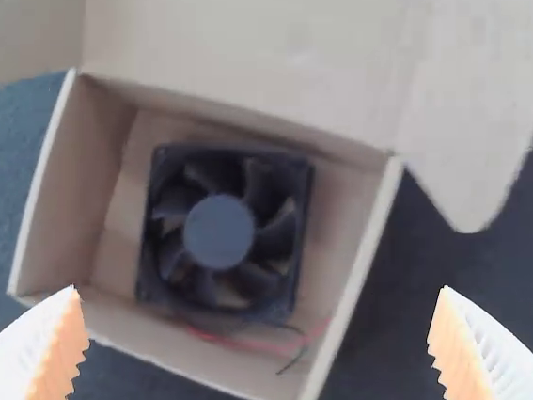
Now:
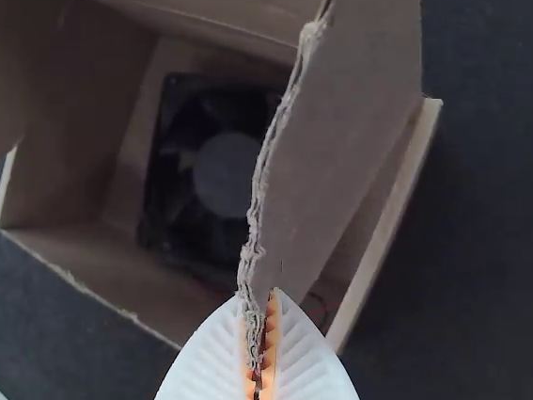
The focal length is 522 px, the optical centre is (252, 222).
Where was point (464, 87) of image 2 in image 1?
hidden
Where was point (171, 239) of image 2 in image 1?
[169, 292]
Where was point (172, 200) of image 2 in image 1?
[167, 257]
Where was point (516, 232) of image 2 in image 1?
[465, 253]
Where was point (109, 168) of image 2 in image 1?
[99, 233]
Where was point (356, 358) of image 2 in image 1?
[339, 377]
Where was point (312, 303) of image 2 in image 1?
[295, 335]
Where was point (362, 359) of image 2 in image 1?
[344, 377]
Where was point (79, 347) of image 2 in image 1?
[81, 399]
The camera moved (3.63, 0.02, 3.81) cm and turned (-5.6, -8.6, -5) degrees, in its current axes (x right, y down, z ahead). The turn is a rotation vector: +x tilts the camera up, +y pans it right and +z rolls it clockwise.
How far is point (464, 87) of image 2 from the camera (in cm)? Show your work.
Match in image 1: hidden, so can't triangulate
Depth by eye ≈ 24.0 cm
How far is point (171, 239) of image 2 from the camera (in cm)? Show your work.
Match in image 1: (169, 292)
Lens distortion: small
With the camera's turn undone = (169, 292) rotated by (5.6, 8.6, 5) degrees = (245, 236)
Parallax in x = 245 - 171 = 74 px
Pixels from centre = 245 - 252 = -7 px
Depth = (focal length · move right - pixels from centre · move ahead) / parallax = (522 · 3.63 - (-7) · 3.81) / 74 = (1894.86 - (-26.67)) / 74 = 1921.53 / 74 = 26.0 cm
